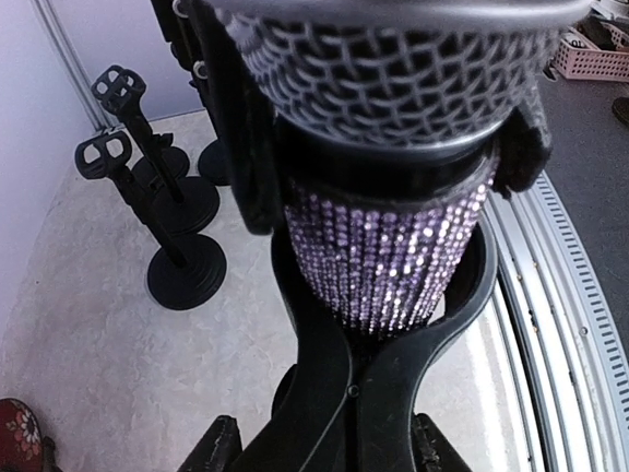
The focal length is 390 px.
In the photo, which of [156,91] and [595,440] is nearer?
[595,440]

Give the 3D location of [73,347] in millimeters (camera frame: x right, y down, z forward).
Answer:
(-332, 152, 445)

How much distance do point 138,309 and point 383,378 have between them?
47.5cm

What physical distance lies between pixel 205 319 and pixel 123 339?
118 millimetres

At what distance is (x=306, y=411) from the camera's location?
0.071 metres

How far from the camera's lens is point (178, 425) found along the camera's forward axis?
375 millimetres

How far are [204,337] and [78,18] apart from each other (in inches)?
27.21

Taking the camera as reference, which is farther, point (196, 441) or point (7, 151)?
point (7, 151)

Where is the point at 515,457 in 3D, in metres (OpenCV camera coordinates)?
(0.204, 0.224, 0.310)

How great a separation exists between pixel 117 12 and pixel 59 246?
466 mm

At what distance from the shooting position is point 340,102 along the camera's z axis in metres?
0.039

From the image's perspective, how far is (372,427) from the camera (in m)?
0.067

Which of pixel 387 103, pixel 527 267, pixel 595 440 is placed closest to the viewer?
pixel 387 103

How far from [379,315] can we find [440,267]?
0.054 feet

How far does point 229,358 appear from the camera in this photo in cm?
41.9

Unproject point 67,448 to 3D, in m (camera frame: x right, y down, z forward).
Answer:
(-0.308, 0.262, 0.359)

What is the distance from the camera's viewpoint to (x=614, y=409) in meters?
0.310

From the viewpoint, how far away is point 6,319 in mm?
475

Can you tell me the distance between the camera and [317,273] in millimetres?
75

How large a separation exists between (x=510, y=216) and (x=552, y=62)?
507mm

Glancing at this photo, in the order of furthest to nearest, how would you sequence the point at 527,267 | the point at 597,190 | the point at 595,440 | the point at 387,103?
the point at 597,190 > the point at 527,267 > the point at 595,440 > the point at 387,103

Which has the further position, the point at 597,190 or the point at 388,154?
the point at 597,190

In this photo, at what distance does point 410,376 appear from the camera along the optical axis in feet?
0.240
